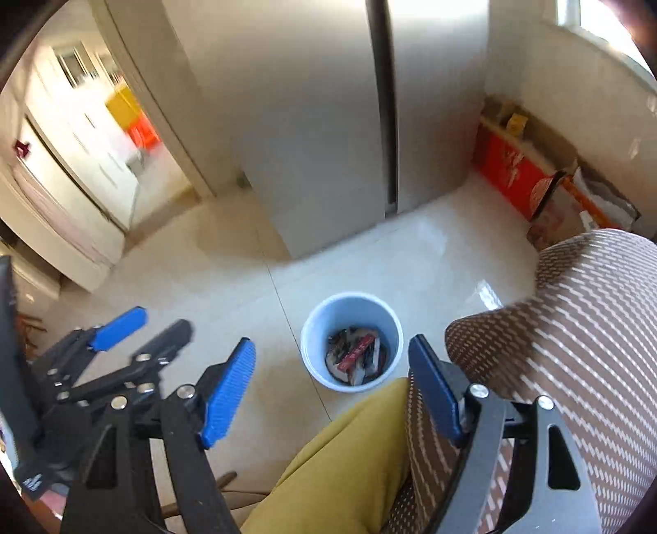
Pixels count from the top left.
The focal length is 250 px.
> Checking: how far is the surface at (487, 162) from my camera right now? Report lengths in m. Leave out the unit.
0.977
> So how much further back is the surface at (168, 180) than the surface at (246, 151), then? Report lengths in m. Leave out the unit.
1.097
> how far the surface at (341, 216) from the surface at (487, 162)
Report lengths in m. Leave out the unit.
0.809
